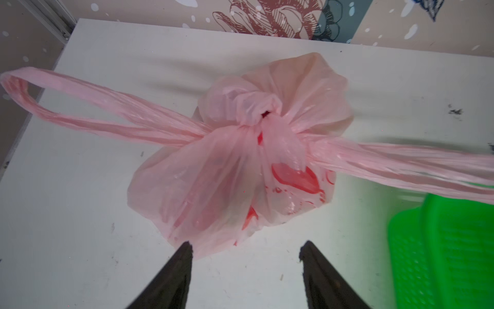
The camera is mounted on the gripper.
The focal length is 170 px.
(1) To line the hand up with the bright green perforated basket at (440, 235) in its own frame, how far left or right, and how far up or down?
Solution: The alignment correction needed for the bright green perforated basket at (440, 235) in the end effector's frame is 19.5 centimeters right and 6.1 centimeters down.
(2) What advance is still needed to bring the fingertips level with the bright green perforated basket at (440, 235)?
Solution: The bright green perforated basket at (440, 235): 5.7 centimeters.
